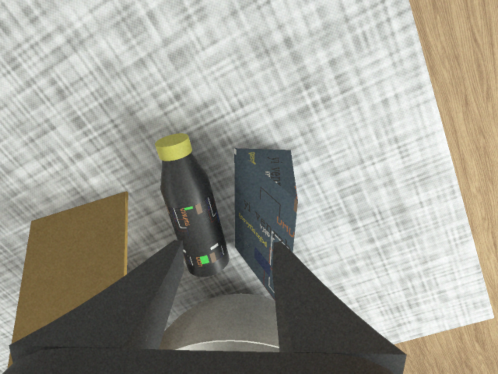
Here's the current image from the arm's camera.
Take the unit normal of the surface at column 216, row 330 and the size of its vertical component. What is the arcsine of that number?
1 degree
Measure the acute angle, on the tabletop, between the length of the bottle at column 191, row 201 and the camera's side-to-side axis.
80 degrees
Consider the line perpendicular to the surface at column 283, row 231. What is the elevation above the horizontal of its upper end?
31 degrees
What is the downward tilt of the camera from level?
60 degrees
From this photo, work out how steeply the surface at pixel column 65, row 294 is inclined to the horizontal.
56 degrees
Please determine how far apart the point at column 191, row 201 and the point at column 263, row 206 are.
6 cm
